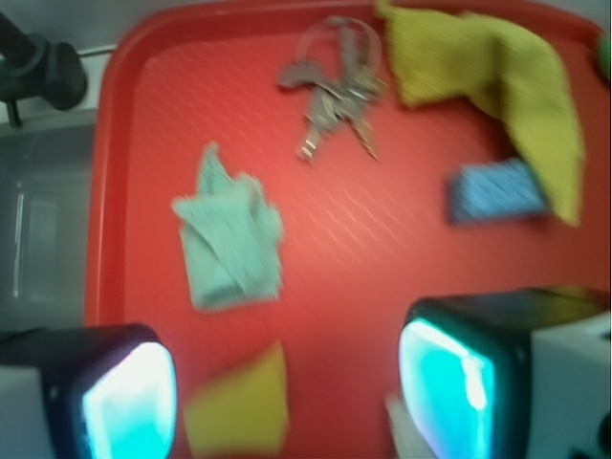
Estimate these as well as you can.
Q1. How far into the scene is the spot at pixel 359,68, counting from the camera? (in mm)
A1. 214 millimetres

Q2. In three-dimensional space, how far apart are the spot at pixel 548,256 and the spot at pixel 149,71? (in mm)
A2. 308 millimetres

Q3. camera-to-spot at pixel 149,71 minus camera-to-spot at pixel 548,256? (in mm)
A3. 37 millimetres

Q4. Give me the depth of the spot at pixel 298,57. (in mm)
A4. 221 millimetres

